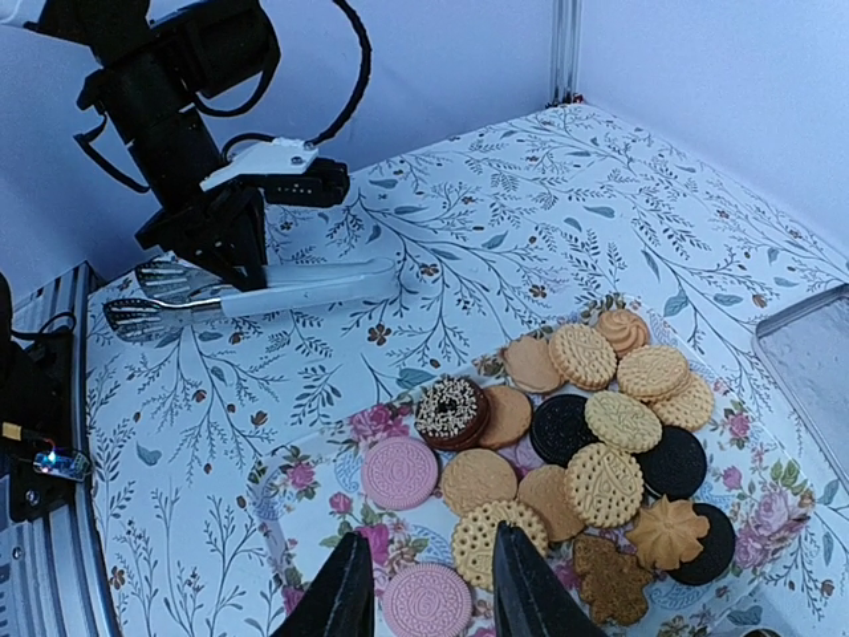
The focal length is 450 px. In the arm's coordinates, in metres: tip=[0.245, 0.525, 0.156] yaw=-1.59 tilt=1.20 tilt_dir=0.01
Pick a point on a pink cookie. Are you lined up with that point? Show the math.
Pink cookie: pixel (427, 608)
Going straight down, the gripper lands at: (455, 610)
Offset right in the image ≈ -0.014 m
Offset up in the image ≈ 0.002 m
Image right, in the arm's axes = (cos(yaw), sin(yaw)) = (cos(-1.59), sin(-1.59)) = (-0.019, -1.000)
Image up, in the arm's axes = (-sin(yaw), cos(yaw)) = (1.000, -0.019)
Move = offset right * image right + offset up * image up = -0.014 * (-0.019, -1.000) + 0.002 * (1.000, -0.019) = (0.002, 0.014) m
New position = tip + move = (0.245, 0.525) + (0.002, 0.014) = (0.247, 0.539) m
Length of the move = sqrt(0.002^2 + 0.014^2) = 0.014 m
Lined up (within 0.02 m)? 0.014 < 0.02, so yes
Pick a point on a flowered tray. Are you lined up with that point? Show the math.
Flowered tray: pixel (319, 491)
Going straight down, the gripper lands at: (455, 610)
Offset right in the image ≈ -0.076 m
Offset up in the image ≈ 0.070 m
Image right, in the arm's axes = (cos(yaw), sin(yaw)) = (cos(-1.59), sin(-1.59)) = (-0.019, -1.000)
Image up, in the arm's axes = (-sin(yaw), cos(yaw)) = (1.000, -0.019)
Move = offset right * image right + offset up * image up = -0.076 * (-0.019, -1.000) + 0.070 * (1.000, -0.019) = (0.071, 0.075) m
New position = tip + move = (0.245, 0.525) + (0.071, 0.075) = (0.316, 0.600) m
Length of the move = sqrt(0.071^2 + 0.075^2) = 0.103 m
Lined up (within 0.02 m)? 0.103 >= 0.02, so no
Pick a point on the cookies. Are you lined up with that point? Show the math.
Cookies: pixel (604, 425)
Going straight down, the gripper lands at: (455, 610)
Offset right in the image ≈ 0.085 m
Offset up in the image ≈ 0.085 m
Image right, in the arm's axes = (cos(yaw), sin(yaw)) = (cos(-1.59), sin(-1.59)) = (-0.019, -1.000)
Image up, in the arm's axes = (-sin(yaw), cos(yaw)) = (1.000, -0.019)
Move = offset right * image right + offset up * image up = 0.085 * (-0.019, -1.000) + 0.085 * (1.000, -0.019) = (0.083, -0.087) m
New position = tip + move = (0.245, 0.525) + (0.083, -0.087) = (0.328, 0.438) m
Length of the move = sqrt(0.083^2 + (-0.087)^2) = 0.120 m
Lined up (within 0.02 m)? 0.120 >= 0.02, so no
